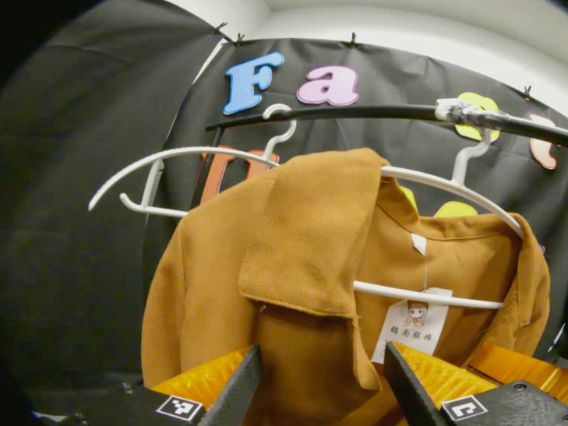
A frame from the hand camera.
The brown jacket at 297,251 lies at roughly 4.7 in from the camera.
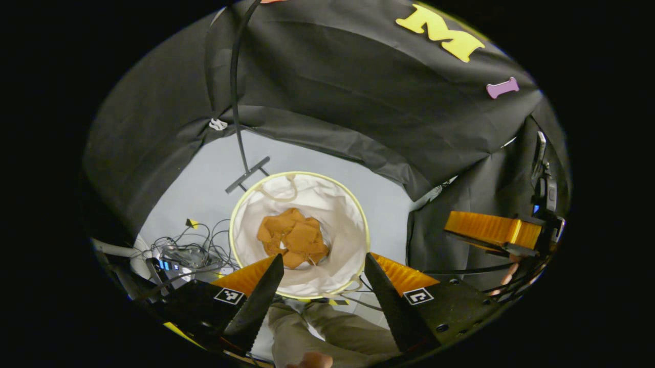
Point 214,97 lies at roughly 24.5 in from the camera.
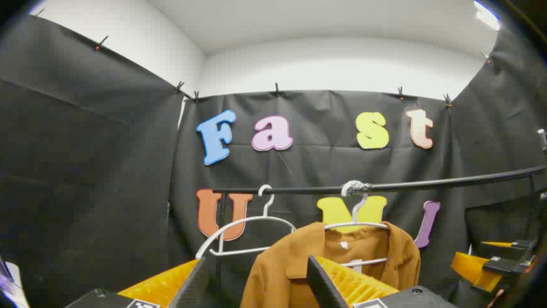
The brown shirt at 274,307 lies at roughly 9.6 in from the camera.
